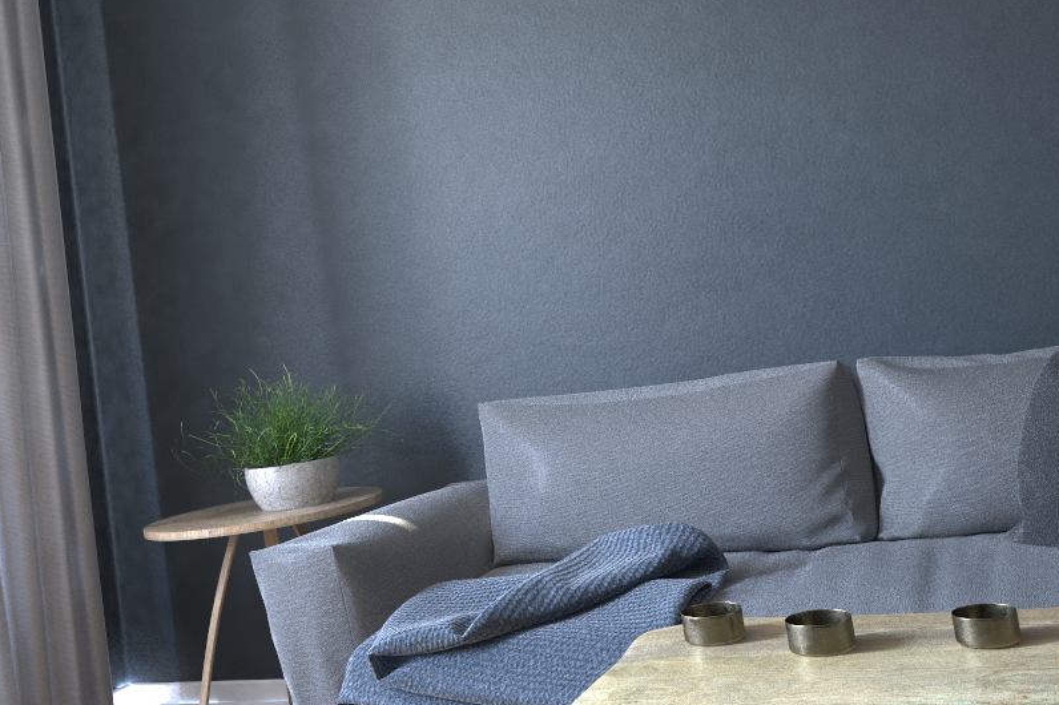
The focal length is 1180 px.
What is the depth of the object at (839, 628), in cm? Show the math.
Endpoints: (682, 628), (1019, 628)
Physical span ≈ 36.6 cm
Apparent span = 1019 - 682 = 337 px
Distance = focal length * physical span / apparent span = 1180 * 36.6 / 337 = 128.2 cm
